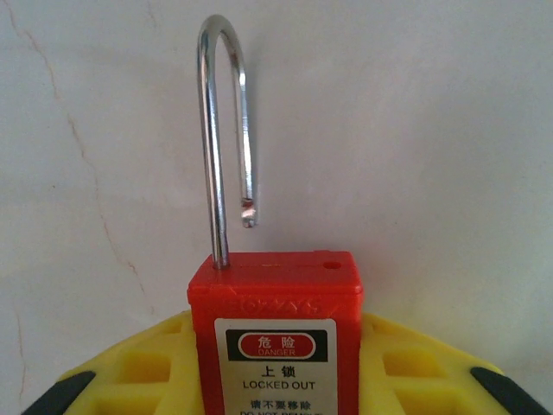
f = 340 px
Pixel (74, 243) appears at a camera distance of 15.5cm.
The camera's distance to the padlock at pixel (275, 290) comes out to 7.1cm.
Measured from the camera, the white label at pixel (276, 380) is 7.5cm away.
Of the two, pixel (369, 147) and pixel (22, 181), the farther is pixel (22, 181).
